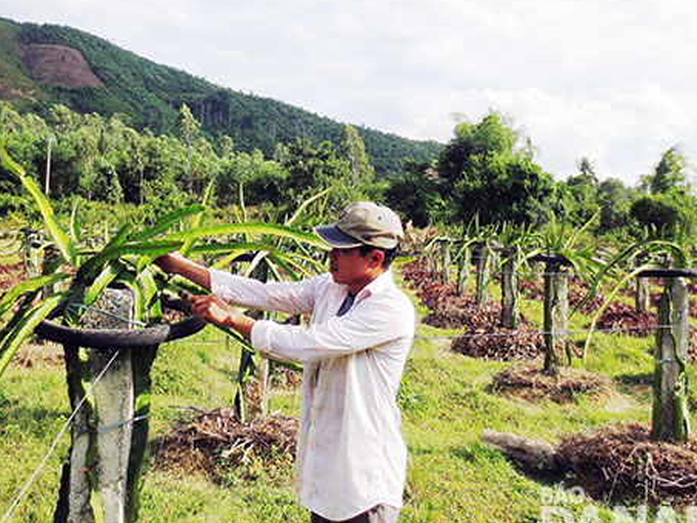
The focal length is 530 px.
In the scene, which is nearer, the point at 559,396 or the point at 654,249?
the point at 654,249

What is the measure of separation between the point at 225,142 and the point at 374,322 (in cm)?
7655

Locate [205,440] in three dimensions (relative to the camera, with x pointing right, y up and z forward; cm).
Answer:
(-94, -117, 339)

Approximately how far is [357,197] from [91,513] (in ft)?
88.6

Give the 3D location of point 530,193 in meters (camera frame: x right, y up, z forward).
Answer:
(7.67, 2.92, 23.56)

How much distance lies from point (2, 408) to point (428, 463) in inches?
126

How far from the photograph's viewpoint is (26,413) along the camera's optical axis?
3803 millimetres

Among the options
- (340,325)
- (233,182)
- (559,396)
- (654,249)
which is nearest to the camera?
(340,325)

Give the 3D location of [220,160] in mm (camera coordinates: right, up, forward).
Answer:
(-15294, 12009, 62381)

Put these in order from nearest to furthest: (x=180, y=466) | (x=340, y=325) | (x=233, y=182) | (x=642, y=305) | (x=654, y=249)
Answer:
(x=340, y=325), (x=180, y=466), (x=654, y=249), (x=642, y=305), (x=233, y=182)

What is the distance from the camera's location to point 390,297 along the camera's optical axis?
5.41 feet

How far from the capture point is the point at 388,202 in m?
32.8

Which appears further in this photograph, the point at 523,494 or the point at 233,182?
the point at 233,182

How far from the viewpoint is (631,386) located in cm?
592

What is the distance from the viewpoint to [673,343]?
3693 millimetres

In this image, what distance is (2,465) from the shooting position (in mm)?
3058

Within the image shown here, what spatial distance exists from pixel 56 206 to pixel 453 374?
18.7m

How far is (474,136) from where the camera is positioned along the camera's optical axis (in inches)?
1200

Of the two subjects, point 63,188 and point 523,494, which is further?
point 63,188

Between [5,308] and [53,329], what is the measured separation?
0.15m

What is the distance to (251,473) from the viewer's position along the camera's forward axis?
10.4 ft

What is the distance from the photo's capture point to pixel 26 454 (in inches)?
127

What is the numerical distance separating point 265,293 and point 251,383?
6.78 feet
